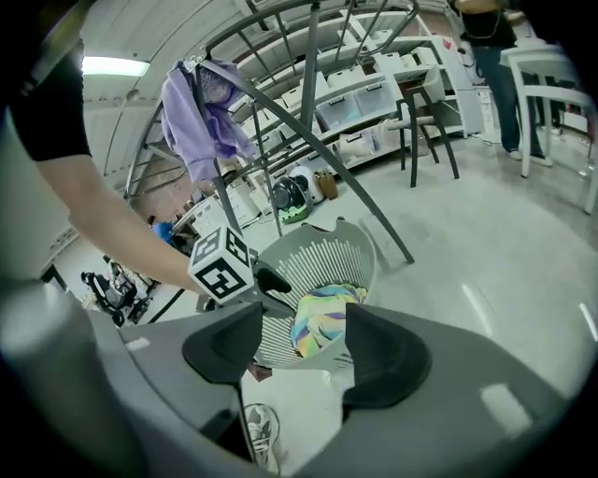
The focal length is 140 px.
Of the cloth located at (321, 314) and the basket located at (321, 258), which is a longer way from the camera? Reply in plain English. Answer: The basket is farther.
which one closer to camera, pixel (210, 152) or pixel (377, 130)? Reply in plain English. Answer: Going with pixel (210, 152).
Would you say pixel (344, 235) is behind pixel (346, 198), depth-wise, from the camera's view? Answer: no
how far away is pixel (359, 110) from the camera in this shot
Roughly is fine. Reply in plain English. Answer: It's 112 centimeters away.
